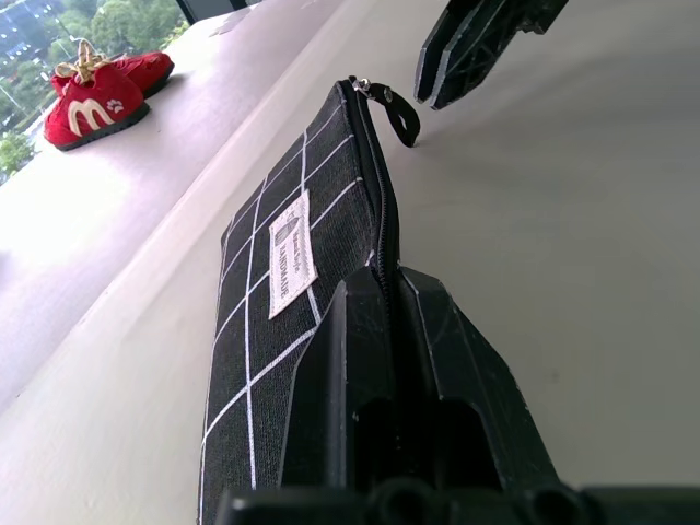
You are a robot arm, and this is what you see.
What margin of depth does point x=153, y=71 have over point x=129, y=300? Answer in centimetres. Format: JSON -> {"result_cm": 27.5}
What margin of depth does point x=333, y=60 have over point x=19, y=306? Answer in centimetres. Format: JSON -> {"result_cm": 11.3}
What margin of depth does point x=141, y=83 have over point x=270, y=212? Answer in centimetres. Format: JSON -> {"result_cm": 33.8}
